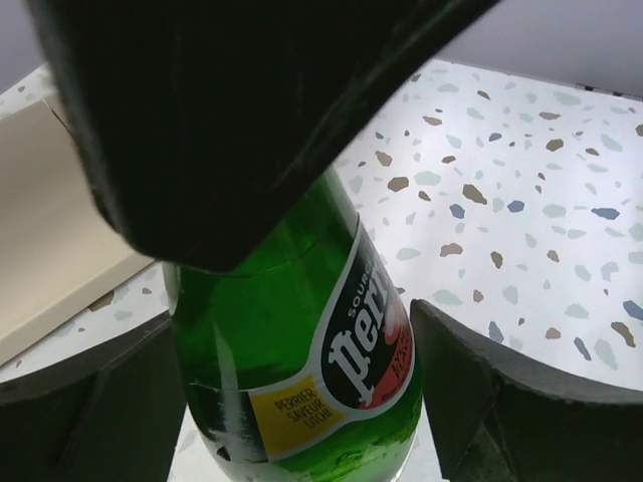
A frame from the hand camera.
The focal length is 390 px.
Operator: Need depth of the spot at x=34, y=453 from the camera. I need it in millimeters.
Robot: Approximately 63 millimeters
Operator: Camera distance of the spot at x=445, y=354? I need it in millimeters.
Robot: Approximately 109 millimeters
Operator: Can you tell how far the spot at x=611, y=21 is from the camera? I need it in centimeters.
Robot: Approximately 41.0 centimeters
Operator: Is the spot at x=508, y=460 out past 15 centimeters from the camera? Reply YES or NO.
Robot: NO
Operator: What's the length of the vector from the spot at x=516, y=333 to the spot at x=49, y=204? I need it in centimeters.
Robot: Approximately 38.6 centimeters
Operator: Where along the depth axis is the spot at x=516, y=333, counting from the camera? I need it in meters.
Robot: Approximately 0.276 meters
